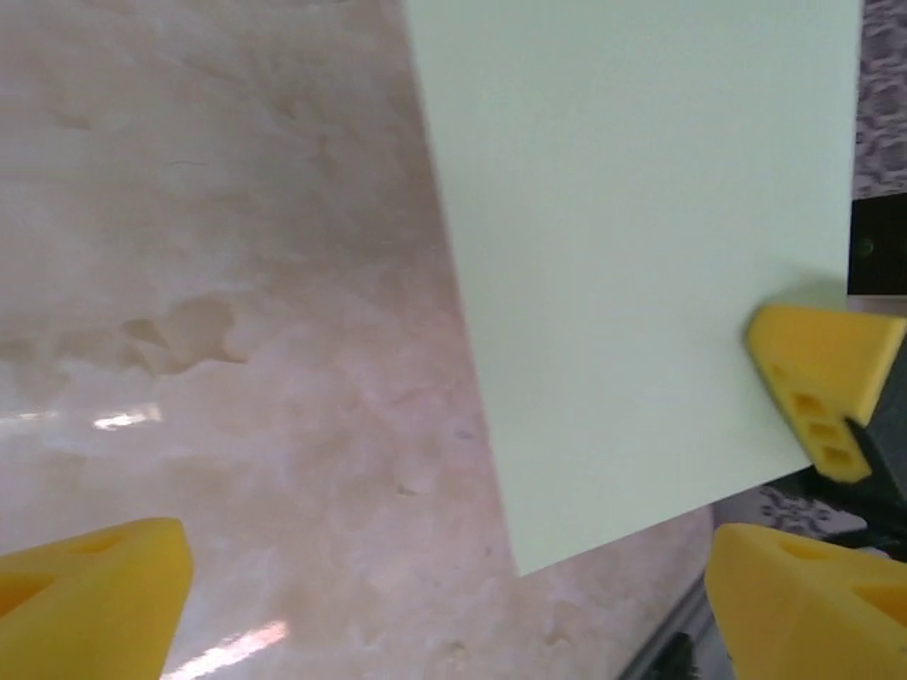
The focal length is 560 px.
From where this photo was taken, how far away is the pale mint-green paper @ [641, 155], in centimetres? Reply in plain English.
The depth of the pale mint-green paper is 14.5 cm.
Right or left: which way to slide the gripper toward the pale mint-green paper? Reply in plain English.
From the hand's current position, the pale mint-green paper is to the right.
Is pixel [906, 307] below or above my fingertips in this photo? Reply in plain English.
Pixel [906, 307] appears above the fingertips in the photo.
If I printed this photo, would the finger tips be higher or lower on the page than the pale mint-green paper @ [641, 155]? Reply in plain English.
The finger tips are lower in the photo.
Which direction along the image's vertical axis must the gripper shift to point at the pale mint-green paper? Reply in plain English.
To be aimed dead at the pale mint-green paper, I should move in my camera view up.
